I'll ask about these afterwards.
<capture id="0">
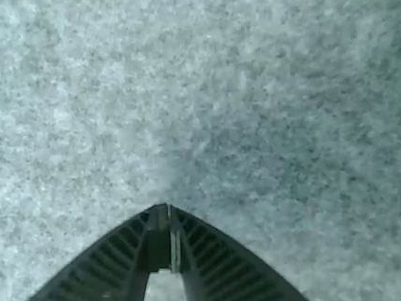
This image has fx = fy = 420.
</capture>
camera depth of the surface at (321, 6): 112 mm.
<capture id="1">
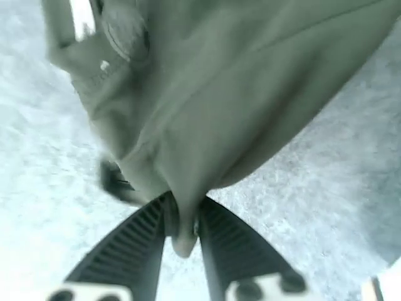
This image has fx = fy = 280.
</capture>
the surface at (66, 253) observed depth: 277 mm.
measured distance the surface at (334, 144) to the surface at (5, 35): 261 mm.
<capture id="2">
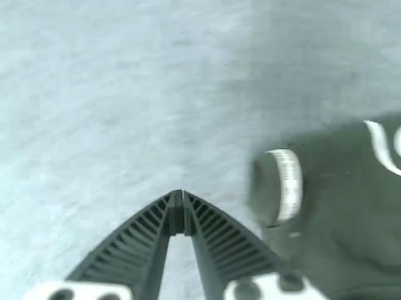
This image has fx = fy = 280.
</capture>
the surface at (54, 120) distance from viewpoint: 270 mm.
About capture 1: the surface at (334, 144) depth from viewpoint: 198 mm.
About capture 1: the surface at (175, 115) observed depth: 151 mm.
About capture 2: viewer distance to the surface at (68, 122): 268 mm.
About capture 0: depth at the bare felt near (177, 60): 118 mm.
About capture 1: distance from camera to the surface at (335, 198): 209 mm.
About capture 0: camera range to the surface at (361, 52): 113 mm.
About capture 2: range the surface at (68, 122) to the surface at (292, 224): 222 mm.
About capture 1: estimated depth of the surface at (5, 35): 221 mm.
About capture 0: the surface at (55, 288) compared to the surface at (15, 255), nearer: The surface at (55, 288).
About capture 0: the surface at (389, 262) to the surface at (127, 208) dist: 79 mm.
